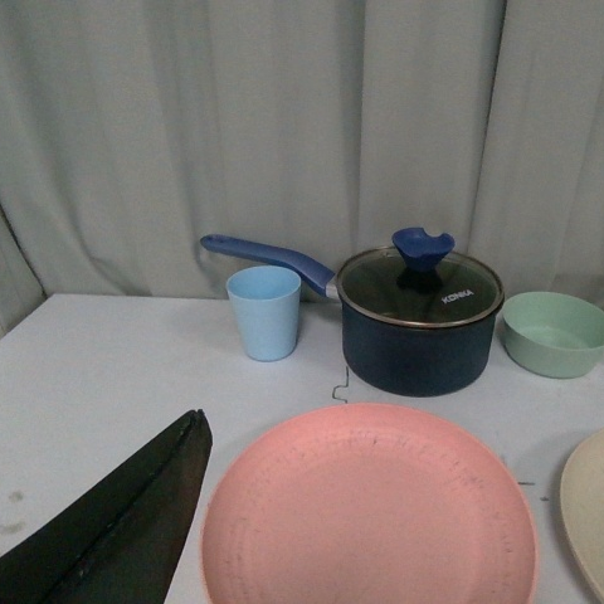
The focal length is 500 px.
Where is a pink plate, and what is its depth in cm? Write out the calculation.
Location: (369, 508)
Endpoints: (209, 503), (527, 503)
Size in the image = 527 - 209 = 318 px
True size ~ 22.3 cm
Depth = focal length * true size / size in the image = 500 * 22.3 / 318 = 35.1 cm
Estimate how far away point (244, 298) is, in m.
0.493
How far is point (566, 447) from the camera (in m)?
0.449
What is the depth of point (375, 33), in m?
0.452
